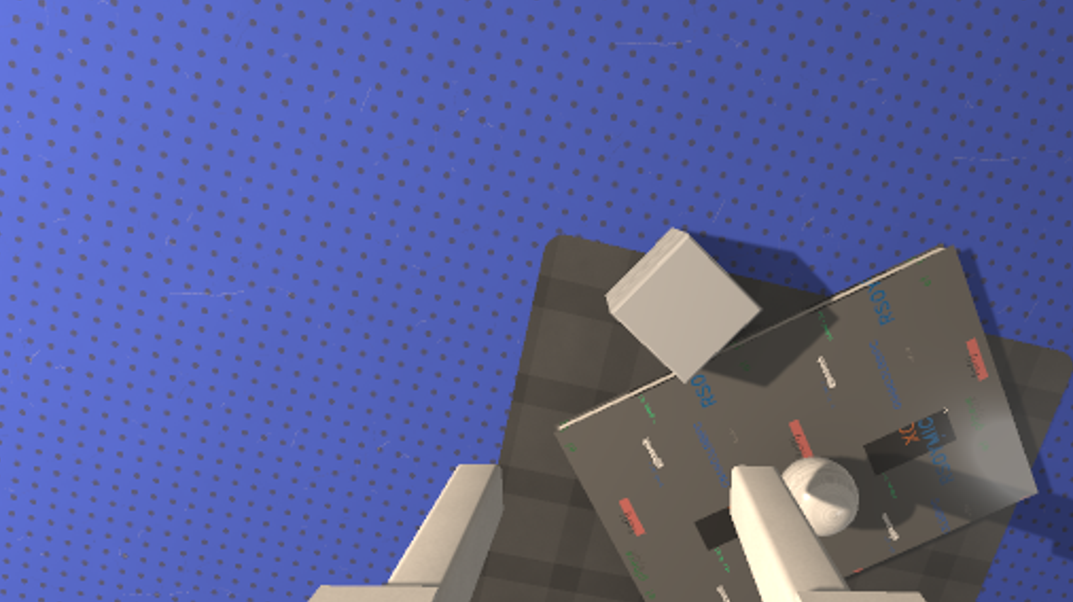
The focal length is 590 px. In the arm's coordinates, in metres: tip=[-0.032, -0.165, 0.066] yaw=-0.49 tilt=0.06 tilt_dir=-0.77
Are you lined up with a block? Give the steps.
Block: at (681, 304)
Spot straight below the gripper: (599, 357)
Error right in the image: about 0.035 m
Error up in the image: about 0.038 m
Image right, in the arm's axes = (cos(yaw), sin(yaw)) = (cos(-0.49), sin(-0.49)) = (0.882, -0.471)
Image up, in the arm's axes = (-sin(yaw), cos(yaw)) = (0.471, 0.882)
Move = error right * image right + error up * image up = 0.035 * (0.882, -0.471) + 0.038 * (0.471, 0.882) = (0.049, 0.017) m
Goal = tip + move = (-0.032, -0.165) + (0.049, 0.017) = (0.017, -0.148) m
Length of the move = sqrt(0.049^2 + 0.017^2) = 0.052 m
Lined up (within 0.02 m)? 0.052 >= 0.02, so no
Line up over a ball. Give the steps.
Ball: at (823, 492)
Spot straight below the gripper: (599, 357)
Error right in the image: about 0.108 m
Error up in the image: about -0.058 m
Image right, in the arm's axes = (cos(yaw), sin(yaw)) = (cos(-0.49), sin(-0.49)) = (0.882, -0.471)
Image up, in the arm's axes = (-sin(yaw), cos(yaw)) = (0.471, 0.882)
Move = error right * image right + error up * image up = 0.108 * (0.882, -0.471) + (-0.058) * (0.471, 0.882) = (0.068, -0.102) m
Goal = tip + move = (-0.032, -0.165) + (0.068, -0.102) = (0.036, -0.267) m
Length of the move = sqrt(0.068^2 + (-0.102)^2) = 0.123 m
Lined up to begin with (within 0.02 m)? 0.123 >= 0.02, so no
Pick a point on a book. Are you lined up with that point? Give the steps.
Book: at (787, 399)
Spot straight below the gripper: (599, 357)
Error right in the image: about 0.100 m
Error up in the image: about -0.022 m
Image right, in the arm's axes = (cos(yaw), sin(yaw)) = (cos(-0.49), sin(-0.49)) = (0.882, -0.471)
Image up, in the arm's axes = (-sin(yaw), cos(yaw)) = (0.471, 0.882)
Move = error right * image right + error up * image up = 0.100 * (0.882, -0.471) + (-0.022) * (0.471, 0.882) = (0.078, -0.067) m
Goal = tip + move = (-0.032, -0.165) + (0.078, -0.067) = (0.046, -0.232) m
Length of the move = sqrt(0.078^2 + (-0.067)^2) = 0.103 m
Lined up (within 0.02 m)? 0.103 >= 0.02, so no
